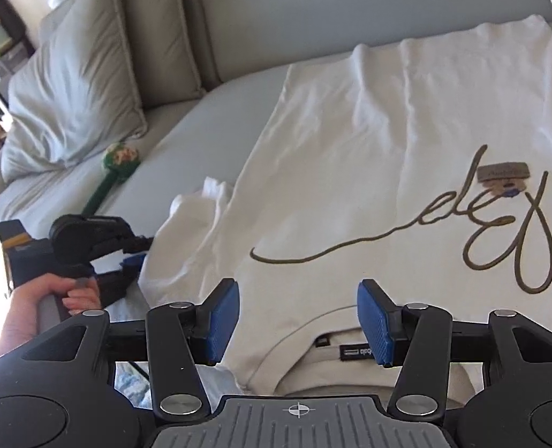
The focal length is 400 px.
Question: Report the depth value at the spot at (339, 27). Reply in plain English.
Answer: About 26.1 inches from the camera.

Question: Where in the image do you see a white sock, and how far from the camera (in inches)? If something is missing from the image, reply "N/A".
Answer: N/A

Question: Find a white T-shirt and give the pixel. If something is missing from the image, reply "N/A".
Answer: (391, 161)

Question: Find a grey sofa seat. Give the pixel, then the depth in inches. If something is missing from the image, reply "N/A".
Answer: (198, 129), 27.6 inches

